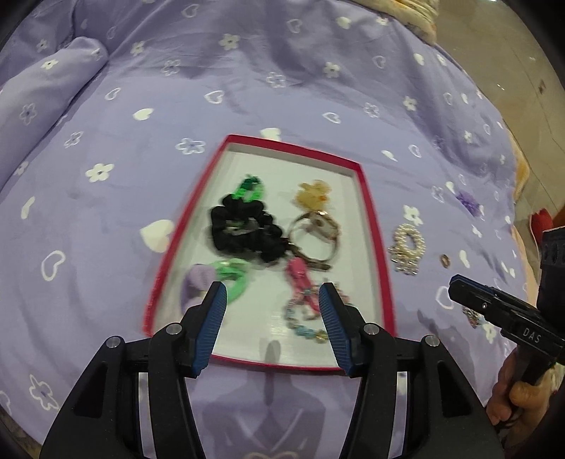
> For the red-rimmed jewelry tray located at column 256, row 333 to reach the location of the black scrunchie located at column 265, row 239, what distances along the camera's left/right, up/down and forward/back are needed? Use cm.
Right 0.8 cm, then up 8.0 cm, then forward 3.1 cm
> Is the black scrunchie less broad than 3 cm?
No
